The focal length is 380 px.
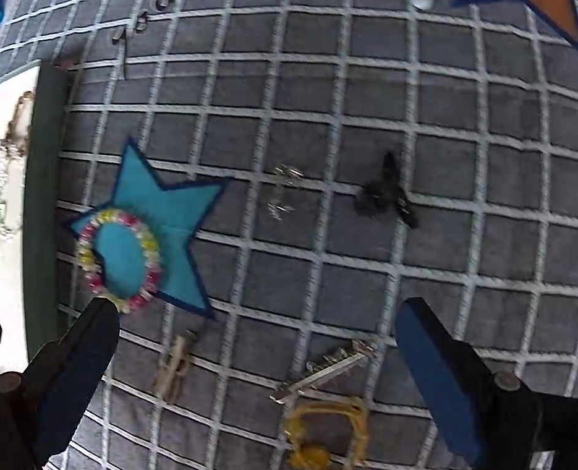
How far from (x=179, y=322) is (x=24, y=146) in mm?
208

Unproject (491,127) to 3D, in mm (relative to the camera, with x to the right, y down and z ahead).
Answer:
(118, -59, 191)

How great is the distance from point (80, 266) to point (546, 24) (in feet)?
1.226

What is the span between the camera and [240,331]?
220mm

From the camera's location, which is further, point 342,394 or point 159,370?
point 159,370

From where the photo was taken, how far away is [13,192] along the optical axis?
26.8 centimetres

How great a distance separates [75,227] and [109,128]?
0.258 feet

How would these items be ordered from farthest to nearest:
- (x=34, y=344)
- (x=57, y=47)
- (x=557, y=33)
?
(x=57, y=47) > (x=34, y=344) > (x=557, y=33)

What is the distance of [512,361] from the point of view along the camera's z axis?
0.182 metres

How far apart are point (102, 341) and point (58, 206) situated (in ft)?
0.699

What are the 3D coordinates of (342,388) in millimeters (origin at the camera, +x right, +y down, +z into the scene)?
(32, 88, 204)

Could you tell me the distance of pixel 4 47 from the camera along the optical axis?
0.301 m

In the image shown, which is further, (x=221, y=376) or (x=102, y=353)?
(x=221, y=376)

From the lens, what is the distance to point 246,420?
215 mm

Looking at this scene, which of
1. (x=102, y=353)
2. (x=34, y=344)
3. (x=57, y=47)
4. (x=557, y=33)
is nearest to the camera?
(x=102, y=353)

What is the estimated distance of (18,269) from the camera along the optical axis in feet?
0.860

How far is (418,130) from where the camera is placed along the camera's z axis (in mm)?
201

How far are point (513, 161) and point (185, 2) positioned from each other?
255mm

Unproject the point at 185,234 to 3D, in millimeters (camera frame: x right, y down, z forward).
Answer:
(-64, 0, 231)

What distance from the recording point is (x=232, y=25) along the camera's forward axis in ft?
0.761

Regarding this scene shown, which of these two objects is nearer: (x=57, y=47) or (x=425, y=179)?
(x=425, y=179)

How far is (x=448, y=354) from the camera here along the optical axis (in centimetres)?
8.5

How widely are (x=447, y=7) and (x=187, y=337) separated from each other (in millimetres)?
267
